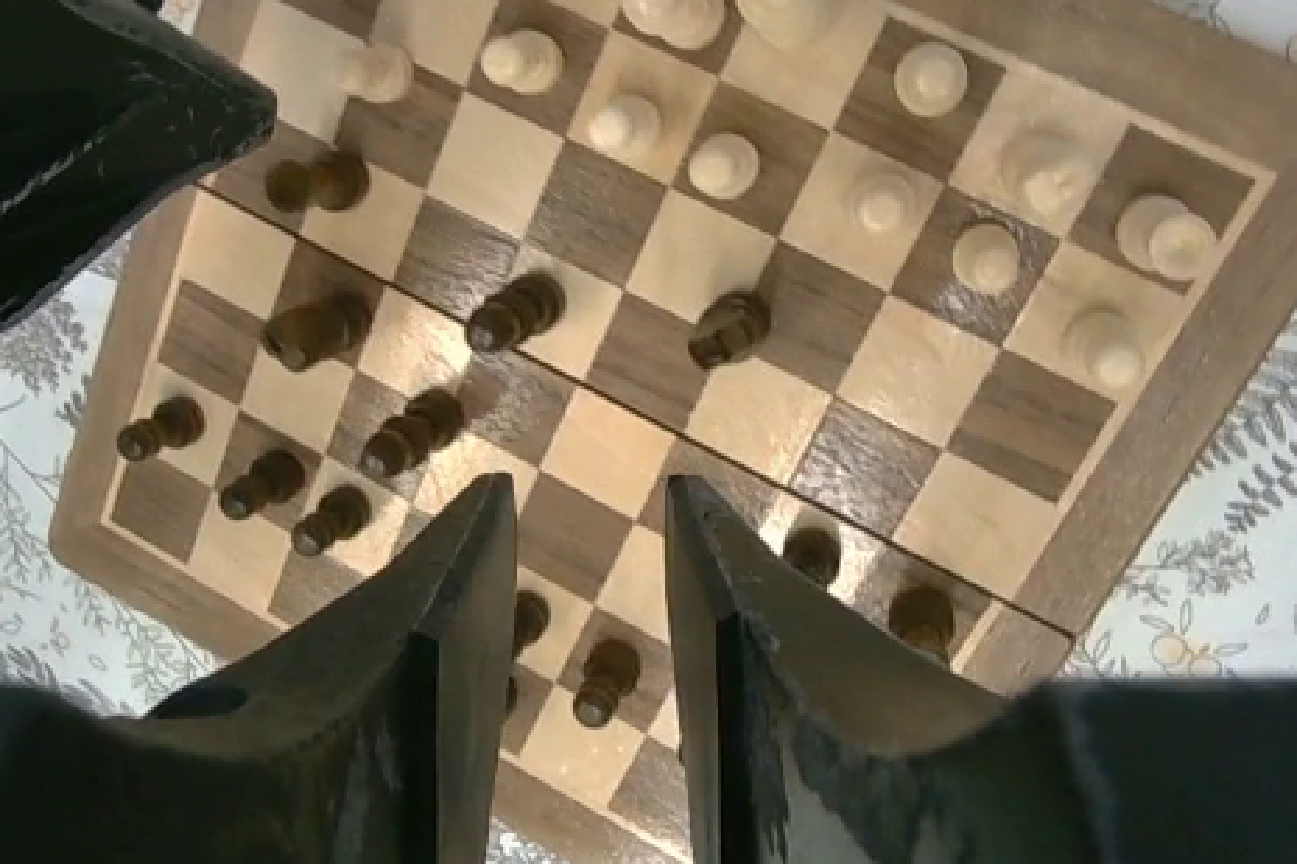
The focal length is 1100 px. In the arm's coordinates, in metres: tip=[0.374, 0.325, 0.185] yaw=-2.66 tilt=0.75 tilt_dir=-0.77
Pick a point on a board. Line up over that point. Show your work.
Board: at (1256, 241)
Going straight down, the gripper lands at: (721, 371)
Offset right in the image ≈ 0.118 m
Offset up in the image ≈ 0.029 m
Image right, in the arm's axes = (cos(yaw), sin(yaw)) = (cos(-2.66), sin(-2.66)) = (-0.886, -0.463)
Image up, in the arm's axes = (-sin(yaw), cos(yaw)) = (0.463, -0.886)
Move = offset right × image right + offset up × image up = 0.118 × (-0.886, -0.463) + 0.029 × (0.463, -0.886) = (-0.091, -0.080) m
New position = tip + move = (0.374, 0.325) + (-0.091, -0.080) = (0.283, 0.245) m
Distance to move = √((-0.091)² + (-0.080)²) = 0.121 m
Lined up before moving (within 0.02 m)? 0.121 ≥ 0.02, so no
